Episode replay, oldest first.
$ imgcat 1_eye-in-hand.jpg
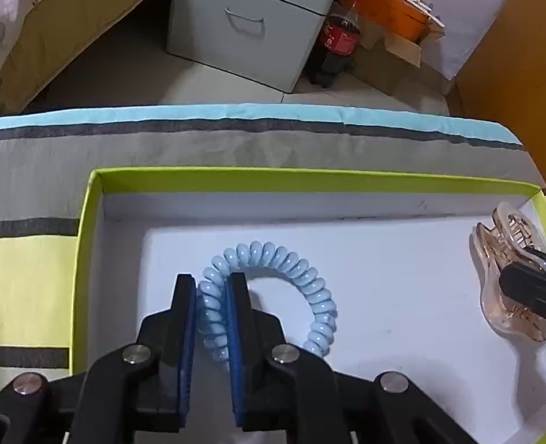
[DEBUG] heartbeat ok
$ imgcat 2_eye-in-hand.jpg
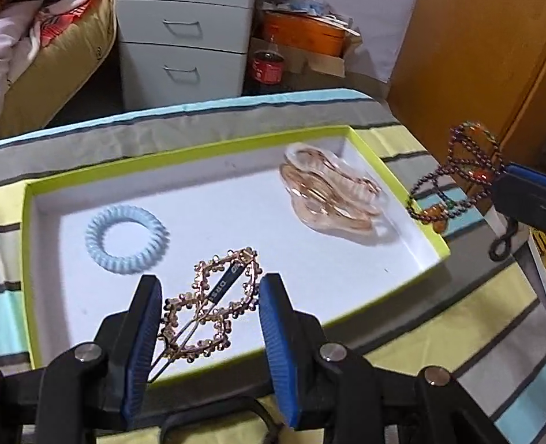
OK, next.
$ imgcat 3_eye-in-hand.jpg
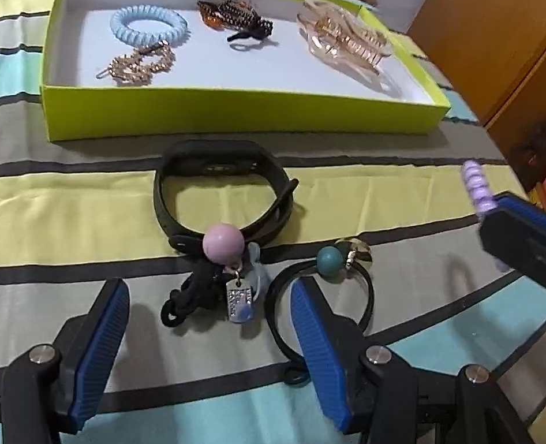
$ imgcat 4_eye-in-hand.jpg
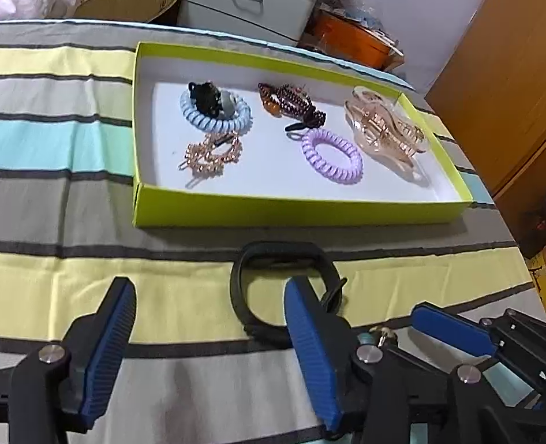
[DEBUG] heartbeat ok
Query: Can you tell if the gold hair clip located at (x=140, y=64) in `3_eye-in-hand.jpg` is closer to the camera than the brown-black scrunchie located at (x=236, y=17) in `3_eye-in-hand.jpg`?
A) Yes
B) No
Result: A) Yes
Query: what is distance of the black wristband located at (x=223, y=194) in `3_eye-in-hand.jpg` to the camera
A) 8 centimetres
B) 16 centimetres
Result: B) 16 centimetres
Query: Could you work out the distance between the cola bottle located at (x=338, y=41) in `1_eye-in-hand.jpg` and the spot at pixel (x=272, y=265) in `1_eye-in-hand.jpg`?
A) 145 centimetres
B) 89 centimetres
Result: B) 89 centimetres
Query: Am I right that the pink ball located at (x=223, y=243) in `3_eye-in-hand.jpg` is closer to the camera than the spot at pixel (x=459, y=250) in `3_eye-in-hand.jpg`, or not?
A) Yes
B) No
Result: A) Yes
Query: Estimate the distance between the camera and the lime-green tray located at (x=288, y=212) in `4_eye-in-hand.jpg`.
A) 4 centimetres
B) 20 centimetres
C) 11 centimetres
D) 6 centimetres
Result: B) 20 centimetres
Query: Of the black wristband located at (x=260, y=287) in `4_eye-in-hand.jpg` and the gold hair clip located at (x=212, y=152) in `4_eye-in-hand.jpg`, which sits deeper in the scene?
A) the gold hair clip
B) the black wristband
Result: A) the gold hair clip
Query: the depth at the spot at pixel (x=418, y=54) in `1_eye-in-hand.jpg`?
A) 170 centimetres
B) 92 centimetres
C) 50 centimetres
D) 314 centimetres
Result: B) 92 centimetres
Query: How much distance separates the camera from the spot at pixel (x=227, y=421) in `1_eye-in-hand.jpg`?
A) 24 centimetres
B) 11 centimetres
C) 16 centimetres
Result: B) 11 centimetres
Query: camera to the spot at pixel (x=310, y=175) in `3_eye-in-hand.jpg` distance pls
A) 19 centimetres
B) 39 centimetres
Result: A) 19 centimetres
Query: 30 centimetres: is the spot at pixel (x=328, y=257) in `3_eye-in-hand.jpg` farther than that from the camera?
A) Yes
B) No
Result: B) No
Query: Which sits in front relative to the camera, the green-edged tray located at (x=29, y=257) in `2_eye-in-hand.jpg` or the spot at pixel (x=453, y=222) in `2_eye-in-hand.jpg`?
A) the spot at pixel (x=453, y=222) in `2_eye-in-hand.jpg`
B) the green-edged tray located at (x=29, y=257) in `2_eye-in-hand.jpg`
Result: B) the green-edged tray located at (x=29, y=257) in `2_eye-in-hand.jpg`
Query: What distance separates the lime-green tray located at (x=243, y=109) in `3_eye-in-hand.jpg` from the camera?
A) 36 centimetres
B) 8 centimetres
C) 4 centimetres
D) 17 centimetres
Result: D) 17 centimetres
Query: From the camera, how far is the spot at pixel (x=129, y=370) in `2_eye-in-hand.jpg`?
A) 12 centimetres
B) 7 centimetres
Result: B) 7 centimetres
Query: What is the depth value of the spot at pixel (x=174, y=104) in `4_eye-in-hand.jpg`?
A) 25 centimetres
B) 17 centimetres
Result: A) 25 centimetres
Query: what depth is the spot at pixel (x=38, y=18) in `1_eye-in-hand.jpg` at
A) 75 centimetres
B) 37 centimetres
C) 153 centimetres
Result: B) 37 centimetres
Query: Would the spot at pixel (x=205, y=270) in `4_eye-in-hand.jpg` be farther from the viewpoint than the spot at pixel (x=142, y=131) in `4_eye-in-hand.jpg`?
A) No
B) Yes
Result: A) No
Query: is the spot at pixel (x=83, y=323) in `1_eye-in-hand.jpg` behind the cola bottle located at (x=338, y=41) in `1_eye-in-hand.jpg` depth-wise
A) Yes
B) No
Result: B) No
